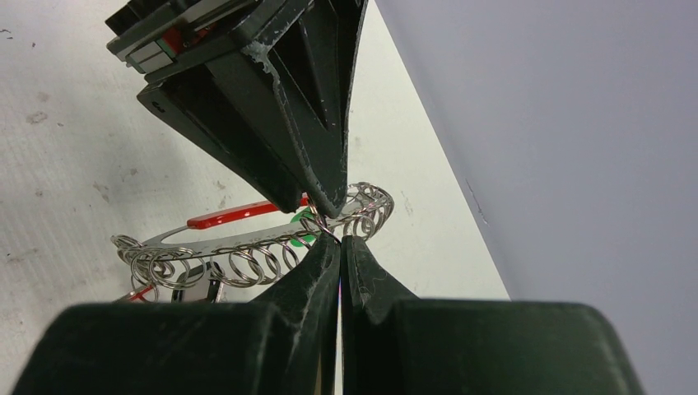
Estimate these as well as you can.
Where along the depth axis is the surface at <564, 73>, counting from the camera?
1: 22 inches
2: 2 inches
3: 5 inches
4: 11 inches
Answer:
1
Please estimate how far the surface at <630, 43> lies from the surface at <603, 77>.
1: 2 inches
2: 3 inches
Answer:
1
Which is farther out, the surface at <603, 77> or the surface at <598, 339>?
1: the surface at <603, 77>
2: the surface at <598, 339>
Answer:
1
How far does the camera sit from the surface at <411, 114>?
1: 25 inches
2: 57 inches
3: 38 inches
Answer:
1
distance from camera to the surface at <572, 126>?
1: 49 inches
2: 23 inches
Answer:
2
